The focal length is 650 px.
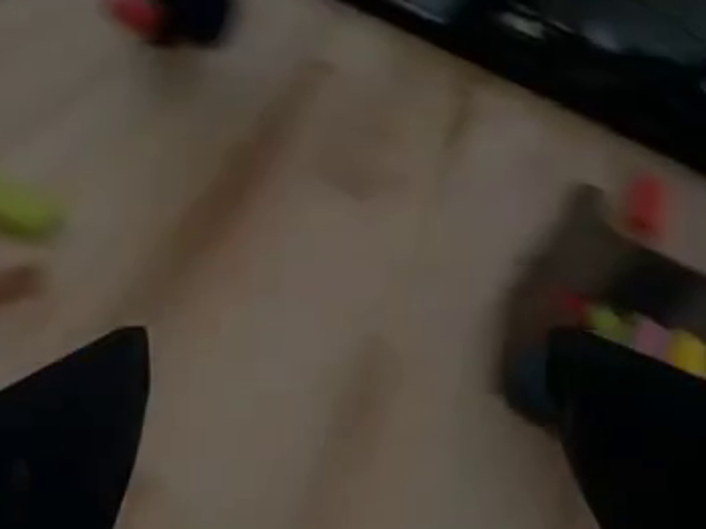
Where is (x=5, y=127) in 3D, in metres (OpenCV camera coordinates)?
(-0.226, -0.089, 0.401)

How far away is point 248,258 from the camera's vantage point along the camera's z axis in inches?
15.83

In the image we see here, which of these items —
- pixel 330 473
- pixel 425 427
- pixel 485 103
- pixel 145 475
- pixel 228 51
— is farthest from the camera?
pixel 485 103

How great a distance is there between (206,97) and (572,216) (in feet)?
0.909

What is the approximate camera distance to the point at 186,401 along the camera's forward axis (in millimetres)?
328

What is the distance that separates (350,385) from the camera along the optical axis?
370mm

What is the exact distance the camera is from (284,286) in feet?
1.305

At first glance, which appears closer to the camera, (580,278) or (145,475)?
(145,475)

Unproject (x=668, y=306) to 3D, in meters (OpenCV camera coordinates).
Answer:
(0.215, 0.029, 0.468)

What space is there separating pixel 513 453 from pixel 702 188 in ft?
1.323

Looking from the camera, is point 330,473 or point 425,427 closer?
point 330,473

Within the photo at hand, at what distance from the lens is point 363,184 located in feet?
1.592

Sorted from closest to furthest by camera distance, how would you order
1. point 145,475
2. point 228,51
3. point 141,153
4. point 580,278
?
point 145,475
point 141,153
point 580,278
point 228,51

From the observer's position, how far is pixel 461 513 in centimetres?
34.4

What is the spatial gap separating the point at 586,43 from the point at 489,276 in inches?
15.17

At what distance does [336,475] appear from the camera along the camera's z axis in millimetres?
333

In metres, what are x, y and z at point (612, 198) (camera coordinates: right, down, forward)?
(0.223, -0.058, 0.585)

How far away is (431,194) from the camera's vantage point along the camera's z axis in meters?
0.503

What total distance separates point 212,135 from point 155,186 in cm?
6.9

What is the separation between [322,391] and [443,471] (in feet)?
0.251

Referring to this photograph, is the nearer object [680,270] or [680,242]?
[680,270]

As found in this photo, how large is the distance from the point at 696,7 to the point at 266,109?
3.673m

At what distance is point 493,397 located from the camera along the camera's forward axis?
0.399m
